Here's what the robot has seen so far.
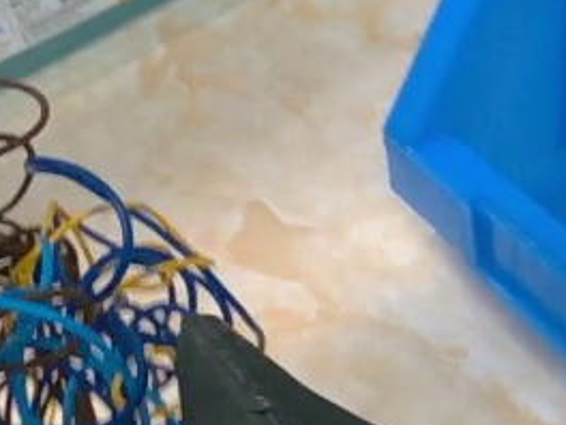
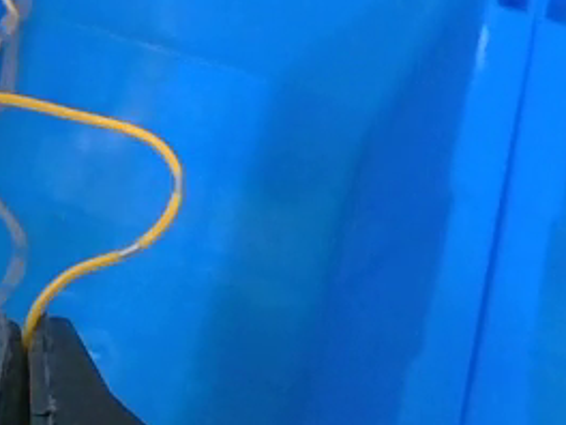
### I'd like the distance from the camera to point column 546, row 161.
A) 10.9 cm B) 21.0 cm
B

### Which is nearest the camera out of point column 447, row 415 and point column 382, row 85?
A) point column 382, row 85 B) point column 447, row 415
B

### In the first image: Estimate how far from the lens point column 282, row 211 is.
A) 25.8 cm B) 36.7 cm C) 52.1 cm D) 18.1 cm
B

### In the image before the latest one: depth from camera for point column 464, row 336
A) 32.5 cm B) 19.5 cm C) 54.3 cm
A

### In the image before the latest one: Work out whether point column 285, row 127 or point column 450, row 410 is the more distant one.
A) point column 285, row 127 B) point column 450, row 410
A

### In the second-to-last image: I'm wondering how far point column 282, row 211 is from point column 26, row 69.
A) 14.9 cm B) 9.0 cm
A

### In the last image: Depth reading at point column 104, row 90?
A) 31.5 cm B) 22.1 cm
A

